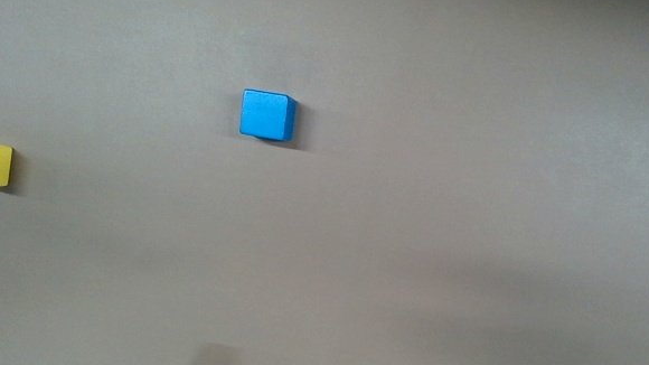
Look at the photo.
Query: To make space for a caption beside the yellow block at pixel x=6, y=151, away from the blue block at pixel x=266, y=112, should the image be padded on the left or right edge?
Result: left
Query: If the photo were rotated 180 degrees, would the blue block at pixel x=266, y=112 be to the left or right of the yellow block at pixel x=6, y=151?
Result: left
